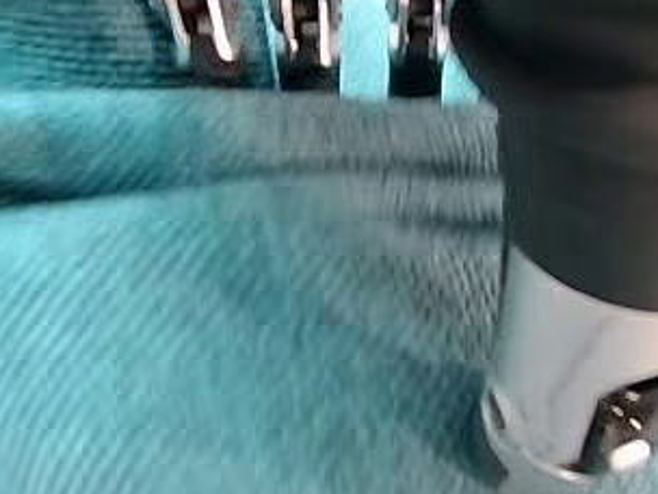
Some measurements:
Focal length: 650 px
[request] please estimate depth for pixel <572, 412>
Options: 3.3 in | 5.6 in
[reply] 3.3 in
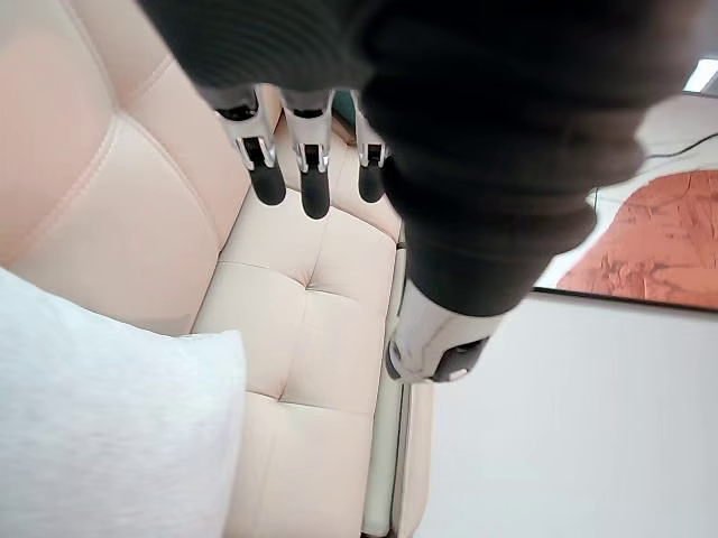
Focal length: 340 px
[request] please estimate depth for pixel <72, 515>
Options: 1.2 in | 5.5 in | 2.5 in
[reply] 5.5 in
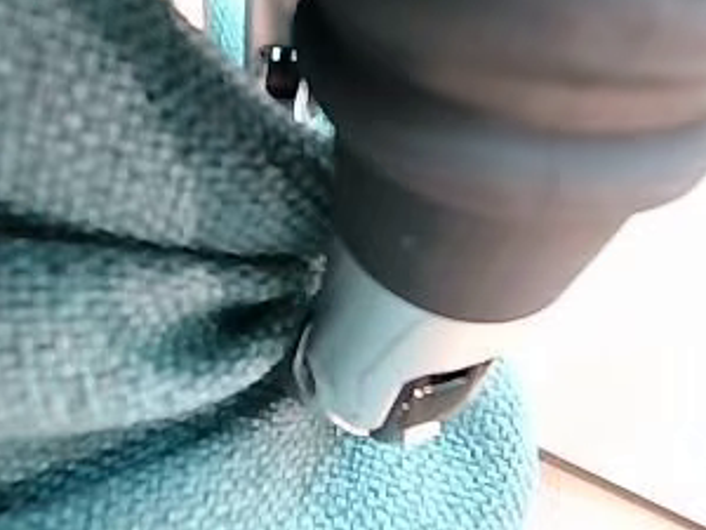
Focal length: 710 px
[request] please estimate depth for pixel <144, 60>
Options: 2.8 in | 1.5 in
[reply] 2.8 in
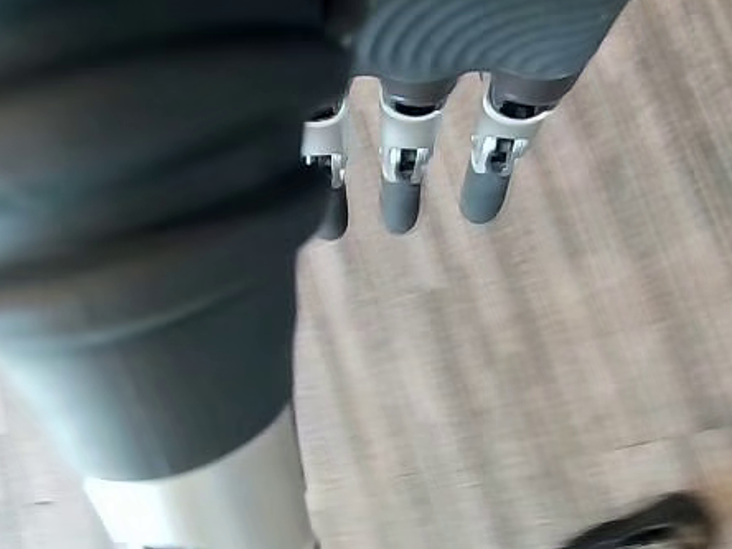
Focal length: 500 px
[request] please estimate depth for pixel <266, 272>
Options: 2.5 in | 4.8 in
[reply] 2.5 in
